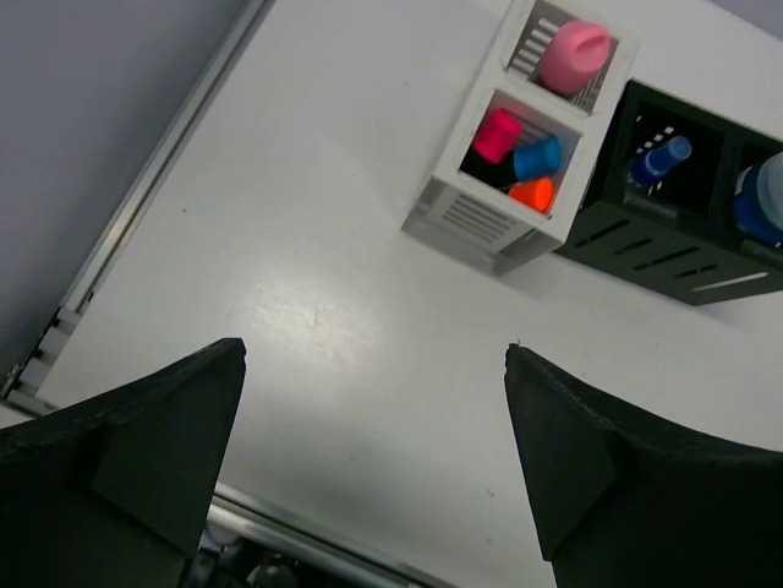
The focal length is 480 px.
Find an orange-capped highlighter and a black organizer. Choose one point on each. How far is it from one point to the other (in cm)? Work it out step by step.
Orange-capped highlighter: pixel (536, 195), depth: about 34.5 cm
Black organizer: pixel (669, 239), depth: about 36.9 cm
Gap in the image plane: about 11.5 cm
Depth gap = 36.9 - 34.5 = 2.4 cm
Total distance = sqrt(gap in the image plane^2 + depth gap^2) = sqrt(11.5^2 + 2.4^2) = 11.7 cm
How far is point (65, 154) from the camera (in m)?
0.378
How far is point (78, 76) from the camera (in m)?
0.358
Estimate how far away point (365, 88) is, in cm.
47.6
